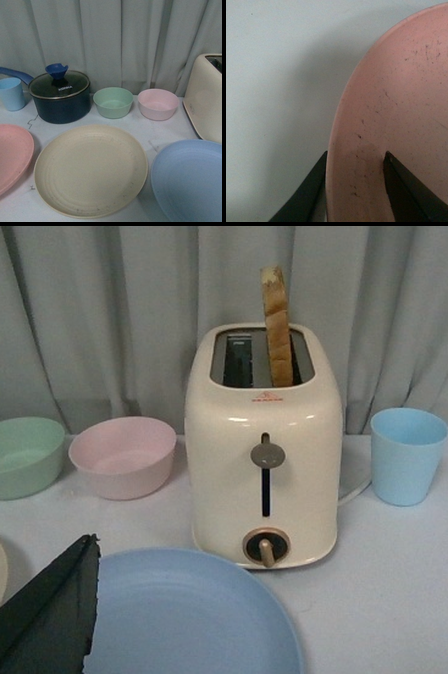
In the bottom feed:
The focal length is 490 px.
**Sideways move to line up with the blue plate at pixel [190, 631], please. I need it in inches. Leave out the unit. Count right as positive.**
-1.8

**Is 5 inches more than the distance from the fingertips to the toaster at pixel [227, 453]?**
no

**Tool tip moves 10 inches along its heading. Still short of the blue plate at pixel [190, 631] afterwards?**
no

